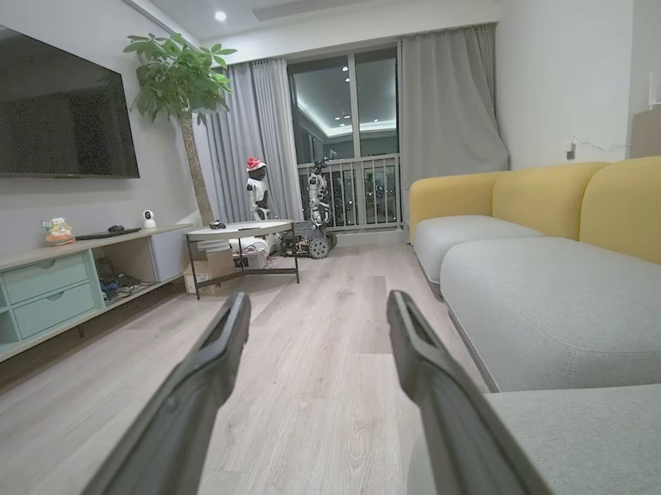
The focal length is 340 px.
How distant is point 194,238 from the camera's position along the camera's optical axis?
2258mm

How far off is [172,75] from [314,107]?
1766 mm

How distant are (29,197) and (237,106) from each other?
2561mm

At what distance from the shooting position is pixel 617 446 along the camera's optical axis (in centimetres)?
36.9

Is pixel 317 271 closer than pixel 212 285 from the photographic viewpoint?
No

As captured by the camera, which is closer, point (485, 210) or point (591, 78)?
point (591, 78)

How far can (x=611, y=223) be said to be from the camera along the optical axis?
4.483 ft

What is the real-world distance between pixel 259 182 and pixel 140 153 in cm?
119.5

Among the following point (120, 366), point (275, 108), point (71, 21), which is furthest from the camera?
point (275, 108)

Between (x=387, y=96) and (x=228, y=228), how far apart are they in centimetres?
265.2

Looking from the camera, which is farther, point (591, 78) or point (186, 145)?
point (186, 145)

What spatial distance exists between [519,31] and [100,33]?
332.1 centimetres

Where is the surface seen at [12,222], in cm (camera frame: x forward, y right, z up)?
(164.6, -162.7, 12.9)

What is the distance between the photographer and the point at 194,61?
9.797ft

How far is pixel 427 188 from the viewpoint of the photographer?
113.78 inches

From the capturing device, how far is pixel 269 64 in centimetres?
381.2

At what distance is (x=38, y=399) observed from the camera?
4.048 ft

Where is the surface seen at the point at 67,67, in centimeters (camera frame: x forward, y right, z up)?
(197.4, -160.4, 110.3)

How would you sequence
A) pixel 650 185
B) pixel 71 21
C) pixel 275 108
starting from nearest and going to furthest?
pixel 650 185 < pixel 71 21 < pixel 275 108

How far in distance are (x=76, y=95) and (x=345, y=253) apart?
8.159ft

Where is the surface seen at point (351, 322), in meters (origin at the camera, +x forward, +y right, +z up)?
(1.701, 0.103, -0.377)

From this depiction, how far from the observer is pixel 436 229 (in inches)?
85.10

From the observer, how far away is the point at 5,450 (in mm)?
951
